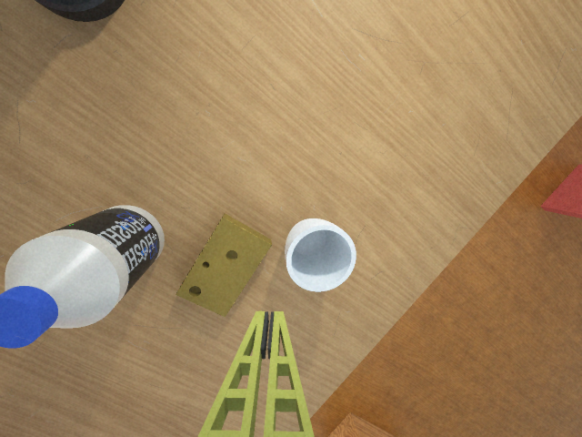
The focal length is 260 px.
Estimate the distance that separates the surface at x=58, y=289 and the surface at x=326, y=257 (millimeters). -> 221
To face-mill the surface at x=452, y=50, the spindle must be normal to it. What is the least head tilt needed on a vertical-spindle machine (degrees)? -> 0
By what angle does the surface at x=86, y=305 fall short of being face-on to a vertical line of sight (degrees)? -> 52
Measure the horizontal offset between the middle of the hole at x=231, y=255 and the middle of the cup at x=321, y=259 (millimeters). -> 85
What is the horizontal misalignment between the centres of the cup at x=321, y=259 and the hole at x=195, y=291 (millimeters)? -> 133
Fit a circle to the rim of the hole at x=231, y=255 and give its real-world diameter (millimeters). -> 12
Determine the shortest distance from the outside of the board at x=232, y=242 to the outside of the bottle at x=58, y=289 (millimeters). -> 35
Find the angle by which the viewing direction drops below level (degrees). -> 73
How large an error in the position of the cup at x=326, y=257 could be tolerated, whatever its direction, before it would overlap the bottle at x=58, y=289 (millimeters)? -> 122
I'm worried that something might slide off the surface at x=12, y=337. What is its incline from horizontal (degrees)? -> 0
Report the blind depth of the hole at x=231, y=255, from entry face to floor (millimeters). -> 5
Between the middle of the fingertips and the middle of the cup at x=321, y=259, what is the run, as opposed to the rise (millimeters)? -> 64
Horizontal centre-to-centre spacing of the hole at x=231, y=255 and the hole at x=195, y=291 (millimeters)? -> 55
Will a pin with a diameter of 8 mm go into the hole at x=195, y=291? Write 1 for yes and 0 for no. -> 1
